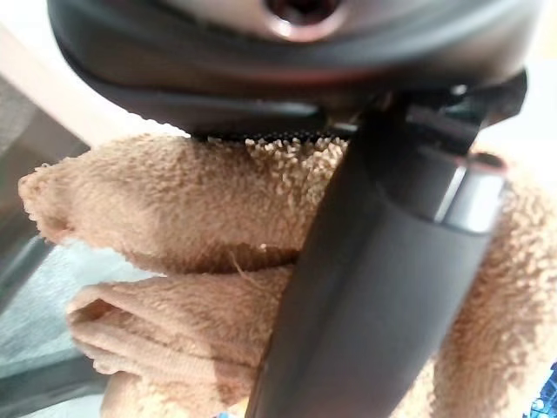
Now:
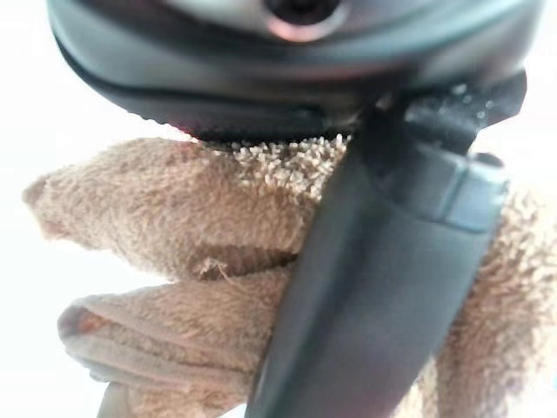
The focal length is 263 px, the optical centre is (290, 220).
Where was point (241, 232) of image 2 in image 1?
moved
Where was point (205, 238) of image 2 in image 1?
moved
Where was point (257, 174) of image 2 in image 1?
moved
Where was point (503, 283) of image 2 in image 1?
moved
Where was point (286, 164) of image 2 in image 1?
moved
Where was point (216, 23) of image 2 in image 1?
on the gripper
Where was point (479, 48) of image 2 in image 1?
on the gripper
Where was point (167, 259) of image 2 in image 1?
moved
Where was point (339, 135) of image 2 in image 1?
moved
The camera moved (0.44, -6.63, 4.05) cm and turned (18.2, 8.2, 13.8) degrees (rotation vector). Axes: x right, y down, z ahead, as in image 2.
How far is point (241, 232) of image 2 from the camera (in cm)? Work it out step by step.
Same point in image 1: it moved, so can't triangulate
Depth by eye ≈ 7.3 cm
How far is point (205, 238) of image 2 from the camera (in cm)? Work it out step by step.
Same point in image 1: it moved, so can't triangulate
Depth by eye ≈ 7.4 cm
